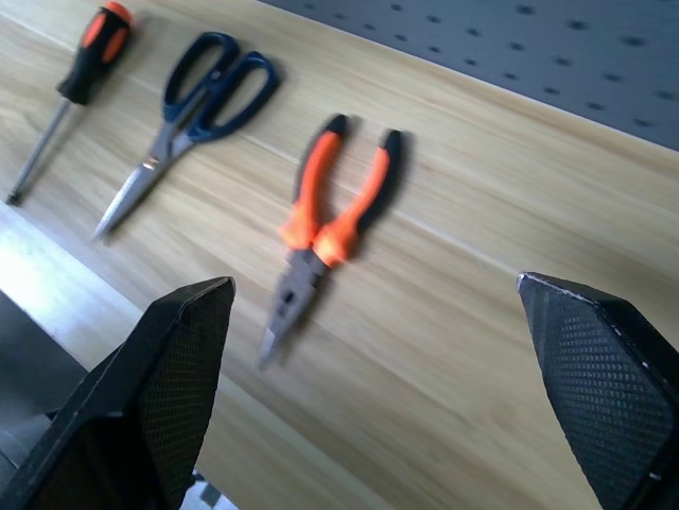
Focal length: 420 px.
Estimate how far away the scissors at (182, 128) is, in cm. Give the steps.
Physical size ≈ 16.7 cm
Edges: (94, 235), (244, 55)
Size in the image = √((244 - 94)² + (235 - 55)²) = 234 px
Distance = focal length · physical size / size in the image = 420 · 16.7 / 234 = 30.0 cm
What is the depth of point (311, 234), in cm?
24.4
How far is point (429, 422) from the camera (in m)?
0.208
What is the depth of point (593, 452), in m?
0.073
